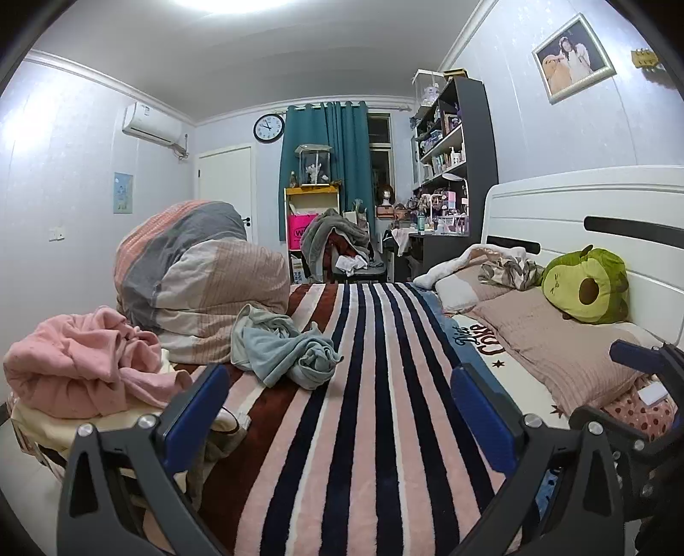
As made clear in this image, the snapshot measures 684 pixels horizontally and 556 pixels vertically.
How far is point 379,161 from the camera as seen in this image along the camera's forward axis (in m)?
3.007

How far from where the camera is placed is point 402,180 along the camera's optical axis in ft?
9.846

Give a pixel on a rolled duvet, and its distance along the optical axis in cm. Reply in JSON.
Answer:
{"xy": [193, 273], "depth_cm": 65.3}

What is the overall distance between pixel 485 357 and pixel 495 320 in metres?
0.202

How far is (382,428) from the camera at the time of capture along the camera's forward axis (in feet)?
1.367

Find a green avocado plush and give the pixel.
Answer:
[586, 286]

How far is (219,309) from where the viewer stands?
696 mm

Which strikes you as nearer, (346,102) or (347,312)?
(347,312)

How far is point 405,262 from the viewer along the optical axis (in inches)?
105.95

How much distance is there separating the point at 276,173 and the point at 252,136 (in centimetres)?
66.2

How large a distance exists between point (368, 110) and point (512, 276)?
115.37 inches

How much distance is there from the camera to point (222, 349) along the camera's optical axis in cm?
63.1

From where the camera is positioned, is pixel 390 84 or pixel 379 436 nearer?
pixel 379 436

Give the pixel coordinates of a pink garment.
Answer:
(81, 364)

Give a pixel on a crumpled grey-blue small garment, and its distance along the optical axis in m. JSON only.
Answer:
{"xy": [287, 351], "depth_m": 0.555}

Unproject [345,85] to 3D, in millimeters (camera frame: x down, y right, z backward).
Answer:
(-2428, 65, -2446)

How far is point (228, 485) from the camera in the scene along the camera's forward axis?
0.275m

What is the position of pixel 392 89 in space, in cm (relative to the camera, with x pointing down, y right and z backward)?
(-246.3, 64.9, -250.7)

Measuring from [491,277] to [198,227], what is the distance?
1.109 m

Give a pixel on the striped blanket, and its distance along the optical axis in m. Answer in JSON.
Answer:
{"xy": [376, 406], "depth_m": 0.480}

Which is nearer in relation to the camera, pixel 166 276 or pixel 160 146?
pixel 166 276

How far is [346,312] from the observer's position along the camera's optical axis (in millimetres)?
1078
